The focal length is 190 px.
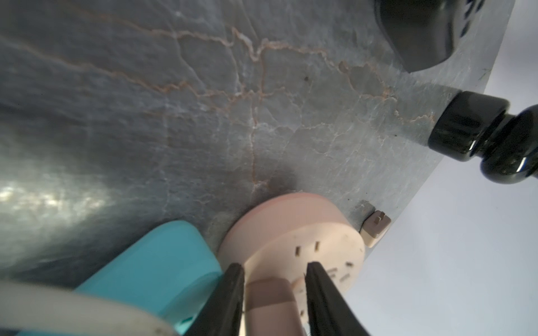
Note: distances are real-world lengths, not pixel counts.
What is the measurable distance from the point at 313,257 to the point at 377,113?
124 millimetres

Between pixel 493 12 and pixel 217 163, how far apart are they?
1.068ft

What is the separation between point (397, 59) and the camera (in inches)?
5.40

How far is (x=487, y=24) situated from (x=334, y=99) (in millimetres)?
251

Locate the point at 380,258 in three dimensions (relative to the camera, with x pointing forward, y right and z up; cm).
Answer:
(53.6, 30.9, -24.9)

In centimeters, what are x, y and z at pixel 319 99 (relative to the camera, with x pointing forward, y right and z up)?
(11.0, 2.8, 3.6)

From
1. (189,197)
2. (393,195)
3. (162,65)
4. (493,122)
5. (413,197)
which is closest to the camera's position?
(162,65)

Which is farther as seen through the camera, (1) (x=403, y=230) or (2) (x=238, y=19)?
(1) (x=403, y=230)

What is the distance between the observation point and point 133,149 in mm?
67

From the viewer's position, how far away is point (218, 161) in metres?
0.090

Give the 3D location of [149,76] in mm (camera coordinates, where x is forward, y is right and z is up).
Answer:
(60, -39, 27)

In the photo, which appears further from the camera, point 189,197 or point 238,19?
point 189,197

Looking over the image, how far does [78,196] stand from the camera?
64mm

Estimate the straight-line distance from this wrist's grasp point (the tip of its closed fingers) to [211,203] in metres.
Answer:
0.045

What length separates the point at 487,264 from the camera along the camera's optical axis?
0.423 metres

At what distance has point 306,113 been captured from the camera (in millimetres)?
109

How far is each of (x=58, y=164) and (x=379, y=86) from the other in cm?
17.7

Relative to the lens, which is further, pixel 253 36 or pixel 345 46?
pixel 345 46

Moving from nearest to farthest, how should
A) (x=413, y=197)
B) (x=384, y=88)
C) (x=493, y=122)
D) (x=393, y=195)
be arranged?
(x=384, y=88), (x=493, y=122), (x=393, y=195), (x=413, y=197)

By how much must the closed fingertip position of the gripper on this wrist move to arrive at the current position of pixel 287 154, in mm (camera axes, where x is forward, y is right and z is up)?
(21, 10, 57)

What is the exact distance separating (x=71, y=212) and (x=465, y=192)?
668 millimetres

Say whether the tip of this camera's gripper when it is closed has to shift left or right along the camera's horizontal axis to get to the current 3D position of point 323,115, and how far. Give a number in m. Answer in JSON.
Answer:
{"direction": "right", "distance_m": 0.032}

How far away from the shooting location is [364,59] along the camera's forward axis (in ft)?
0.381

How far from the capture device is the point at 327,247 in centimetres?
10.3

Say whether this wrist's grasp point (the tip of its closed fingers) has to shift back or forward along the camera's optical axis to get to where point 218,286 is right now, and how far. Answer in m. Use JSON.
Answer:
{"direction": "back", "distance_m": 0.018}

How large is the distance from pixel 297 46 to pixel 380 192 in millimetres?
259

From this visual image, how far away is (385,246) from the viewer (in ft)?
1.740
